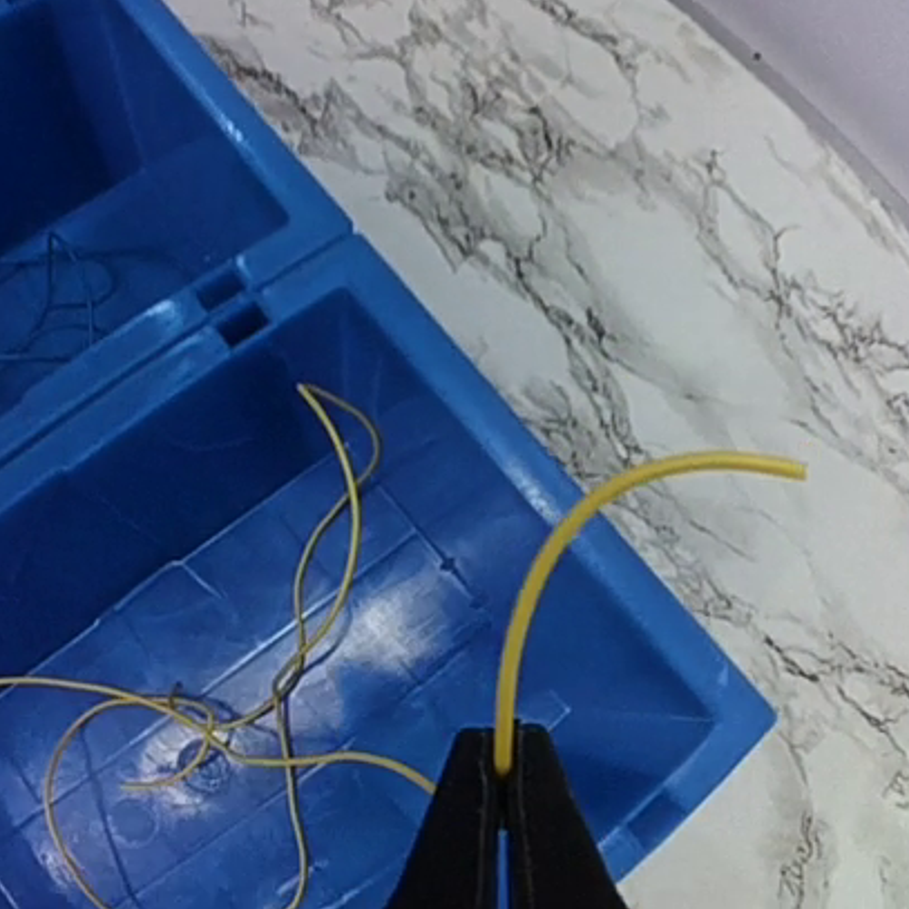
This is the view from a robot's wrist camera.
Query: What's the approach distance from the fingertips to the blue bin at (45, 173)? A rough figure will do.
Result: 21 cm.
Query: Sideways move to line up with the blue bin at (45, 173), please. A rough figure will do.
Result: Roughly 18 cm left.
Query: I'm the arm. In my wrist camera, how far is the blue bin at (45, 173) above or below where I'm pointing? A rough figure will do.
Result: 4 cm up.
